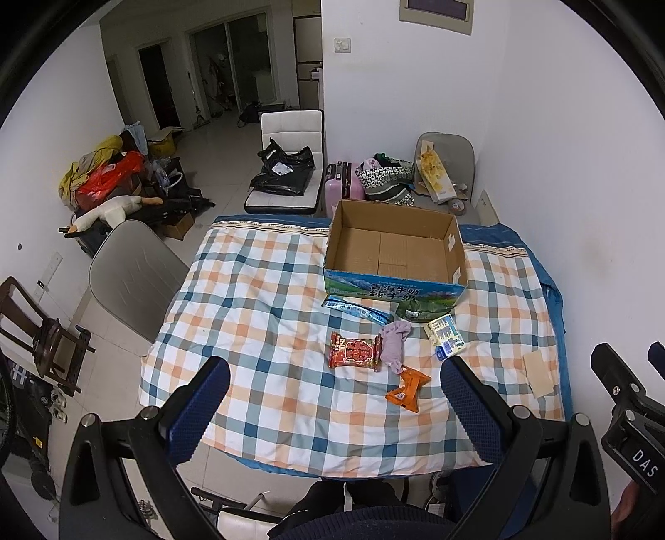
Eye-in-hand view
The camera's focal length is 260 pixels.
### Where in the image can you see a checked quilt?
(290, 323)

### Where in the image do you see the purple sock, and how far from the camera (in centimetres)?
(395, 342), 56 cm

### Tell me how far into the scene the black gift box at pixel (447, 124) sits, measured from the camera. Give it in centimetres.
no black gift box in this image

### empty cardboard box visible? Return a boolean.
true

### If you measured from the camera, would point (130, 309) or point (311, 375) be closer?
point (311, 375)

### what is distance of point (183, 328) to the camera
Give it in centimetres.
58

